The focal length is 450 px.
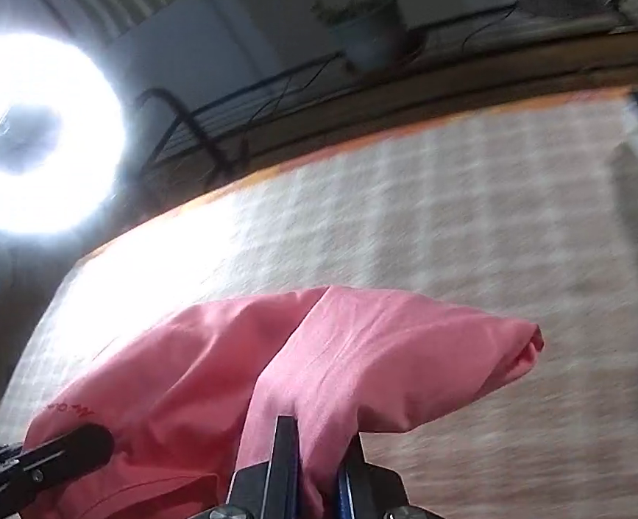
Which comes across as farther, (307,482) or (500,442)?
(500,442)

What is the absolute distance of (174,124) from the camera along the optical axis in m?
1.084

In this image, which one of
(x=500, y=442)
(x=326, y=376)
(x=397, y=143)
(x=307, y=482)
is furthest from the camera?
(x=397, y=143)

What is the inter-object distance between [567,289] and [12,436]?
0.593m

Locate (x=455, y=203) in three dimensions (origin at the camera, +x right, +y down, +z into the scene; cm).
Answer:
(10.7, -4.5, 34.4)

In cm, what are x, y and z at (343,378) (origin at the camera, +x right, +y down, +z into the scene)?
(0.7, 3.4, 12.4)

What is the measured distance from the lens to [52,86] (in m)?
0.479

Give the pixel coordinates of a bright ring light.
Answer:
[25,138]

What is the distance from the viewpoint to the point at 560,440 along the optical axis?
0.199 meters

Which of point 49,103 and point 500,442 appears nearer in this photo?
point 500,442

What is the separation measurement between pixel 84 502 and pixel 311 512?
4.71 inches

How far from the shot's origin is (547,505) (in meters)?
0.181

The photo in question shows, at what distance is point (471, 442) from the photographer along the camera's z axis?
0.223 meters

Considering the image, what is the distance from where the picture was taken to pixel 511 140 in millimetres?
363

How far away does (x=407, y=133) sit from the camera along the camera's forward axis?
43.8cm

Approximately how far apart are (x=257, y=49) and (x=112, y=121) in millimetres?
897

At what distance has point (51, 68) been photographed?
471 mm

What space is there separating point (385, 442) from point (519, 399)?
0.082 metres
